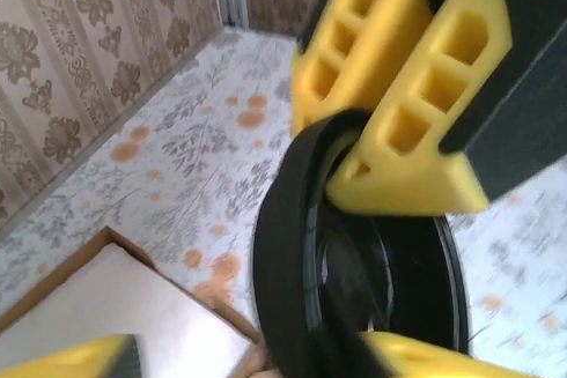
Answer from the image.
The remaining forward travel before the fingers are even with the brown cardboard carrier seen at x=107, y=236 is 12.9 in.
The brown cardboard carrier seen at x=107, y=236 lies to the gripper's left.
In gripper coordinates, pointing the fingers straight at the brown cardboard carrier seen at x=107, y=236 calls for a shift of 5.4 in left and 6.8 in down.
